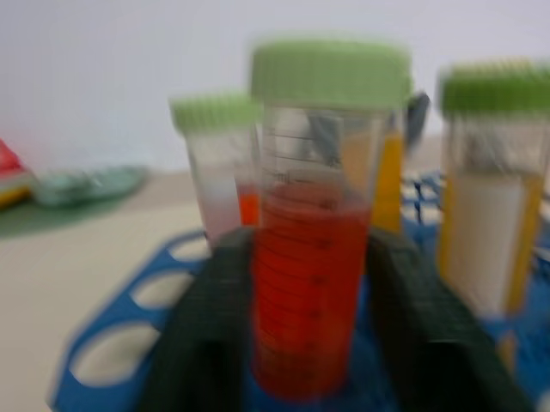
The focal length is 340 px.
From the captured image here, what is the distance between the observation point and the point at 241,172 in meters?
0.14

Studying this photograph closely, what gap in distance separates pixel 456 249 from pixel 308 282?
60 mm

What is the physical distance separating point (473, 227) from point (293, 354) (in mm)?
69

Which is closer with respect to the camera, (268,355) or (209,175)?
(268,355)

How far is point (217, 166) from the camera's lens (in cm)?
13.9

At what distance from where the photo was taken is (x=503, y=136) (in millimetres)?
96

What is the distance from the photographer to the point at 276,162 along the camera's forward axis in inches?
3.21

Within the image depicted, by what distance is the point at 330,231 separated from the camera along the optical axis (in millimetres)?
83

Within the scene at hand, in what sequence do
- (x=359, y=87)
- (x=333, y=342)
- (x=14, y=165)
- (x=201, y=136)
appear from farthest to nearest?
(x=14, y=165) > (x=201, y=136) > (x=333, y=342) > (x=359, y=87)

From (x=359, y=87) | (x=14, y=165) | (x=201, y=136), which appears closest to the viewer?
(x=359, y=87)

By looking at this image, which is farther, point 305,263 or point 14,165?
point 14,165

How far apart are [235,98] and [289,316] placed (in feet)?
0.27

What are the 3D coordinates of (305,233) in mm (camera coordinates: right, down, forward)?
(7, 7, 83)

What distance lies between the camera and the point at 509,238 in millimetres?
106

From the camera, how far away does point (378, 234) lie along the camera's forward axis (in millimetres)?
96

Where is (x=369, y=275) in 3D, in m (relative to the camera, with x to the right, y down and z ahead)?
(0.024, 0.018, 0.088)

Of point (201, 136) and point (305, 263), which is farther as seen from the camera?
point (201, 136)

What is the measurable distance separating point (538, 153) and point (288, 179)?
75 millimetres

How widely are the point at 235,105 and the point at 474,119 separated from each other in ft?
0.26

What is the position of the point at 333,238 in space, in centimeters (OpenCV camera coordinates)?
(1.4, 0.8, 8.4)

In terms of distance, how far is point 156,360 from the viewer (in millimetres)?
65

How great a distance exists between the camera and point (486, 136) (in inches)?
3.86

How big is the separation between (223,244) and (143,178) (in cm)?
49.0
